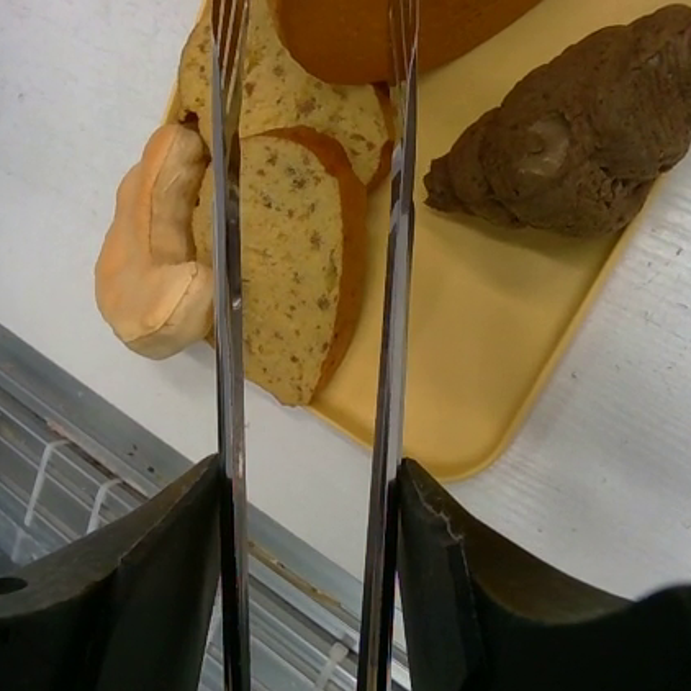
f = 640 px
side shift to align with the tray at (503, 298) (centimetres) = right 7.3
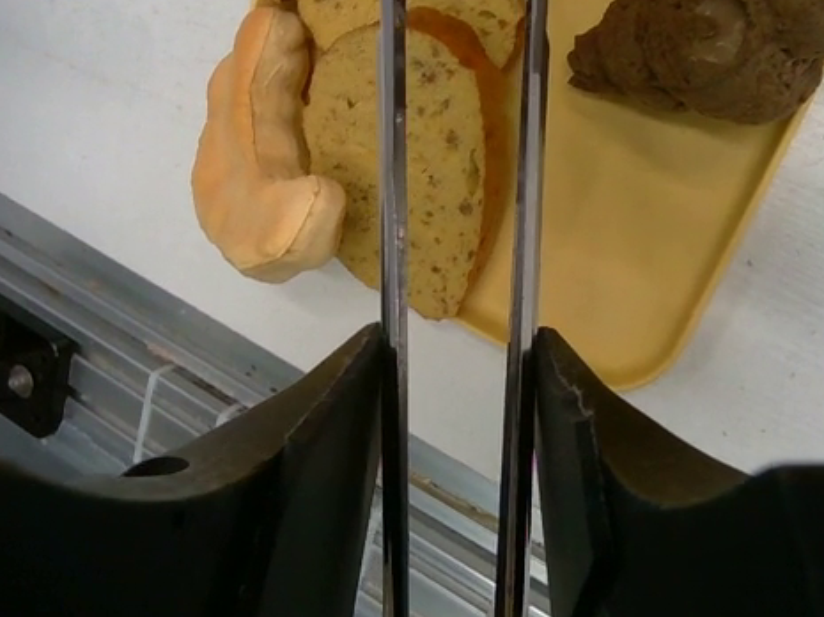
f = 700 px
side shift to align with the tray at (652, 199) (centimetres) = right 6.6
